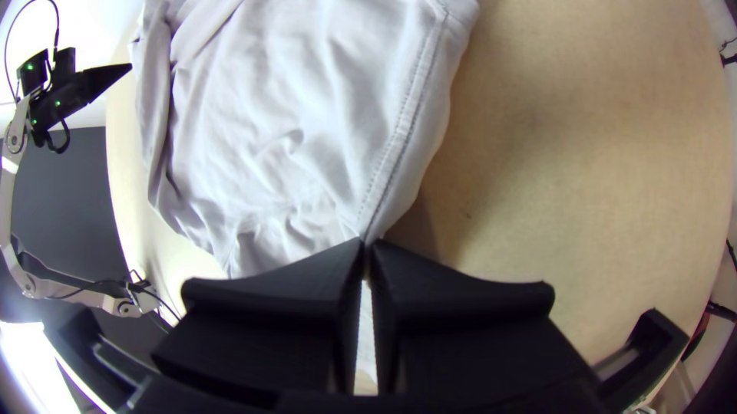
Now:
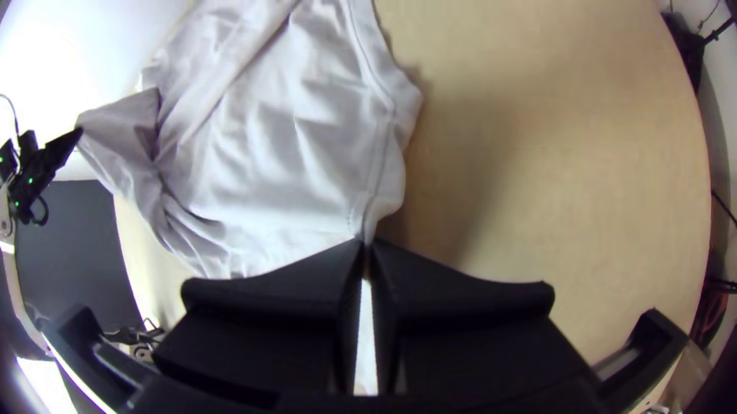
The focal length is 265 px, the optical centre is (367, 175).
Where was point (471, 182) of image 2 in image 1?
[535, 119]
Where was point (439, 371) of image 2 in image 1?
on the gripper
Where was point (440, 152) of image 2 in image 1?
[502, 81]
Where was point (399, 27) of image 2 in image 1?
out of view
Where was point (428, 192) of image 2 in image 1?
[486, 125]
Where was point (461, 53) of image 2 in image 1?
out of view
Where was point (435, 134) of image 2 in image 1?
[498, 61]
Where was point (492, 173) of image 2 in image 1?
[556, 114]
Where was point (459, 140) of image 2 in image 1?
[524, 72]
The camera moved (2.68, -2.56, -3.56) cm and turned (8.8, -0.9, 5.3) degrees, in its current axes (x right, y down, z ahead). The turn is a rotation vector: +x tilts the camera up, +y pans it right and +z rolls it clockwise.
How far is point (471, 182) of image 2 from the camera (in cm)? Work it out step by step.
Same point in image 1: (535, 119)
Lens distortion: too large to triangulate
Depth by eye ≈ 16.5 cm
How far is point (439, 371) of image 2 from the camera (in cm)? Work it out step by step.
Same point in image 1: it moves with the camera, so can't triangulate
Depth by eye ≈ 3.0 cm
